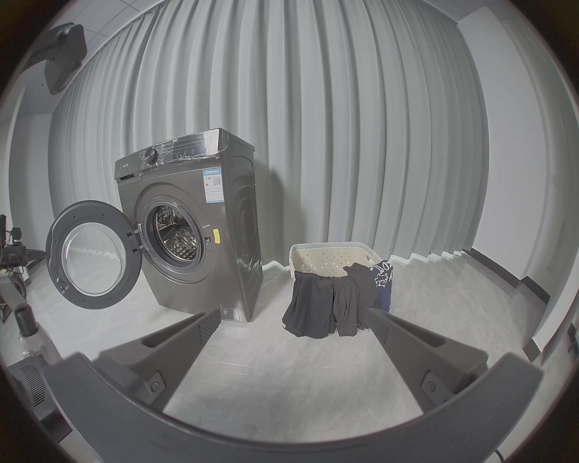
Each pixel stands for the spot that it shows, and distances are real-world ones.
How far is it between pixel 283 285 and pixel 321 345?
47.2 cm

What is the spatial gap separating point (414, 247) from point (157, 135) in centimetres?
231.5

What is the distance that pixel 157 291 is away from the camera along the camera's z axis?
683mm

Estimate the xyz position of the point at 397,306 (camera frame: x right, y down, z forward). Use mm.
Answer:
(629, 441, 754)

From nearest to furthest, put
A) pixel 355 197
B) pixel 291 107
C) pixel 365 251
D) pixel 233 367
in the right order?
pixel 233 367 < pixel 365 251 < pixel 291 107 < pixel 355 197

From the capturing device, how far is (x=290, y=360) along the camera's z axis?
0.530 meters

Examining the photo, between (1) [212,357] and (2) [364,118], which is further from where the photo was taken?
(2) [364,118]

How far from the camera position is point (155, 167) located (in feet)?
1.454

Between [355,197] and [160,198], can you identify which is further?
[355,197]

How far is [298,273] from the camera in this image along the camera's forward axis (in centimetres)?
53.9

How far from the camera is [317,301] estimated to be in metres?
0.529

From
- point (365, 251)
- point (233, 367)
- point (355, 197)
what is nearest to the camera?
point (233, 367)

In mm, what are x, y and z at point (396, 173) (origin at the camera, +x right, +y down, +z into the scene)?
(754, -405, 936)

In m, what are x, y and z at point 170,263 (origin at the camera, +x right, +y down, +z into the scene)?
(-0.556, 0.154, 0.617)

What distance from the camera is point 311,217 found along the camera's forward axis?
1083 millimetres

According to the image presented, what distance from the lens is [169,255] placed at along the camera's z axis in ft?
2.159

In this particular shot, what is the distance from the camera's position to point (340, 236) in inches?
43.10

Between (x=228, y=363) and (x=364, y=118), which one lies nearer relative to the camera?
(x=228, y=363)

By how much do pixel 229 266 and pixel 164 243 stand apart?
0.422 m

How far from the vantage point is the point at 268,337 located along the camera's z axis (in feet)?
2.106

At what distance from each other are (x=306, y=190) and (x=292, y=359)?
3.137ft

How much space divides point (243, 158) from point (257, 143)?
1.126ft

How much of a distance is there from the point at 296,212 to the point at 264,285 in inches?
21.53
